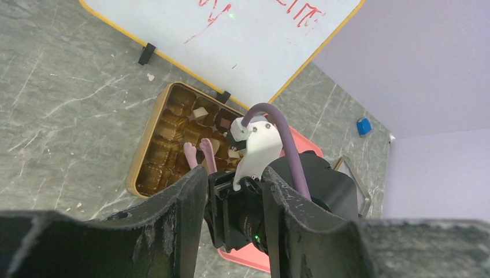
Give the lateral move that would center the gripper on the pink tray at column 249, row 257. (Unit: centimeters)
right 1.5 cm
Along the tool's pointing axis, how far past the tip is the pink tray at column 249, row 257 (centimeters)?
5.0 cm
